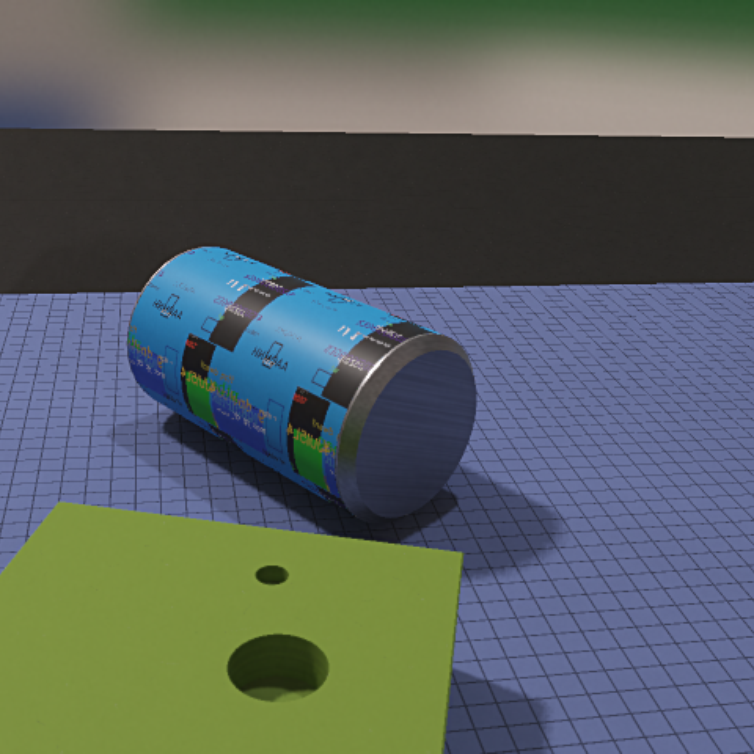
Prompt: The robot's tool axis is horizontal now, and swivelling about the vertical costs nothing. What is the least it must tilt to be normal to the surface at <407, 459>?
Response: 0°

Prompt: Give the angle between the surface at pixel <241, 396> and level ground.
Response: 82°

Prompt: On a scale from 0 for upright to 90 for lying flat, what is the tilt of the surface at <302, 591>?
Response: 90°

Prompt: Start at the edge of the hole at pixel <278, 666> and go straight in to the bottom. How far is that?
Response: 1.2cm

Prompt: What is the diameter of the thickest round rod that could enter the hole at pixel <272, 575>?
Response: 0.8cm

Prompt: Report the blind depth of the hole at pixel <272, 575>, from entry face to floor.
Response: 0.5cm

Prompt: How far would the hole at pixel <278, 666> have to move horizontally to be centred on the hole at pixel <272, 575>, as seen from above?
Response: 3.4cm

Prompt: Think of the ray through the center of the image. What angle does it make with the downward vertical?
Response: 66°

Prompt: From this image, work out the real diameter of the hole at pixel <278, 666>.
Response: 2.2cm

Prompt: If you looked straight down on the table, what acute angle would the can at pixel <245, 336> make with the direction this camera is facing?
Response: 47°

